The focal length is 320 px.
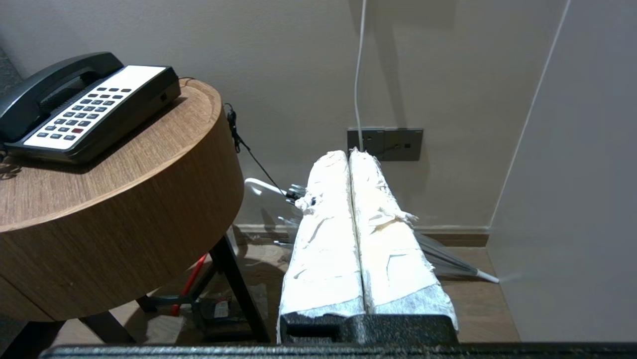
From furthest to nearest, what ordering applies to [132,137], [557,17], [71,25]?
1. [71,25]
2. [557,17]
3. [132,137]

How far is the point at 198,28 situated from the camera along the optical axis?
61.8cm

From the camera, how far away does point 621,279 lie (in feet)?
1.423

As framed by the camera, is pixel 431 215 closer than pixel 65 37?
No

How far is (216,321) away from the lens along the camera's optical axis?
2.650 feet

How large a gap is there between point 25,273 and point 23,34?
0.625 meters

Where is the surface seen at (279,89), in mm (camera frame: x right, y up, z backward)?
(-85, 196, -686)

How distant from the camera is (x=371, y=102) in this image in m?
0.681

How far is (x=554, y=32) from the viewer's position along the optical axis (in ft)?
1.791

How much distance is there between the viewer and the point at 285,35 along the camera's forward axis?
60.7 centimetres

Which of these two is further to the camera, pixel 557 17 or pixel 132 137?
pixel 557 17

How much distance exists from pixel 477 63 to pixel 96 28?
756mm

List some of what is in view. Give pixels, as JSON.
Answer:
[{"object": "white cable", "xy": [358, 65]}]

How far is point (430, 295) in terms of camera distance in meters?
0.077

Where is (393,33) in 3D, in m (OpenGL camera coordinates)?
(0.136, 0.270, -0.581)

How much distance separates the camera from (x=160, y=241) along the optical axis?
380 mm

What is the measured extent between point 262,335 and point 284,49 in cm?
62.2

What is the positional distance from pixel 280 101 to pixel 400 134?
0.913ft
